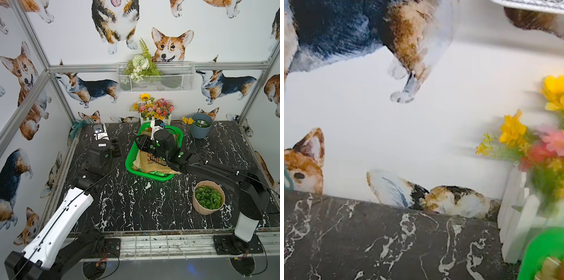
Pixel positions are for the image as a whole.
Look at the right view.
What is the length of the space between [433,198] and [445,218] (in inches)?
1.67

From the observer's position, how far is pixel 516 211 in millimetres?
505

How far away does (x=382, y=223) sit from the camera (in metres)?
0.581

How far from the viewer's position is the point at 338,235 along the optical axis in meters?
0.552

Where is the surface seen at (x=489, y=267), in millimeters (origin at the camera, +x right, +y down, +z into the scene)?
(92, 172, 529)

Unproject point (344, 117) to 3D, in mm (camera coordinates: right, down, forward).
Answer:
(-116, -27, 576)

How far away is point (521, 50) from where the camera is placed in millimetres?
504

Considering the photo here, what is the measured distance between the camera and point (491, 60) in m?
0.513

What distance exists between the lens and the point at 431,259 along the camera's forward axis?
53.3cm

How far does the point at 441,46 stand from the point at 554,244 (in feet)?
0.888

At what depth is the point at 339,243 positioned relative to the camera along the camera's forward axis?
54.2 cm

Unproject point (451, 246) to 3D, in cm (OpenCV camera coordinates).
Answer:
(4.0, 15.0, 55.5)

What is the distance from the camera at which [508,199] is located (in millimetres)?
565

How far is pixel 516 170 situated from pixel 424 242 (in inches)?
6.48

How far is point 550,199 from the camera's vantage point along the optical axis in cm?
47.9
